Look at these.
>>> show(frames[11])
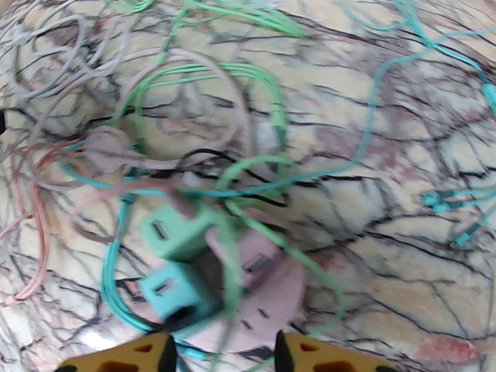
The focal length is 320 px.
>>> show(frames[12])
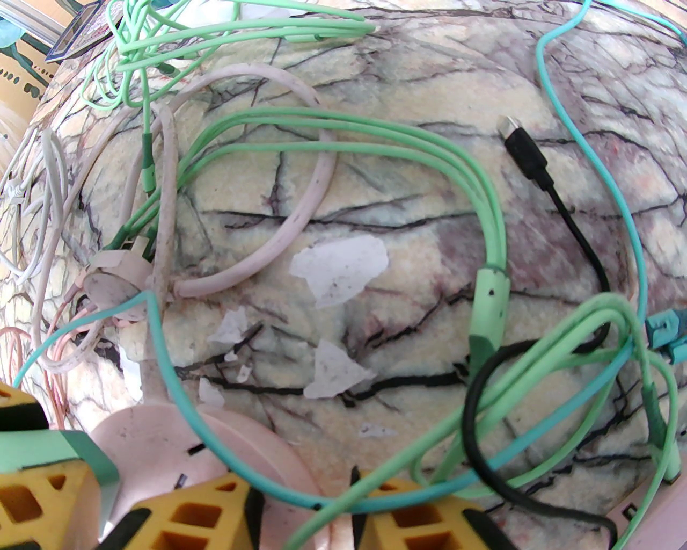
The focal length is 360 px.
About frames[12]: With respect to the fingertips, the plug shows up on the right side of the frame.
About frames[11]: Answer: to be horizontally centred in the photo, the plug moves right.
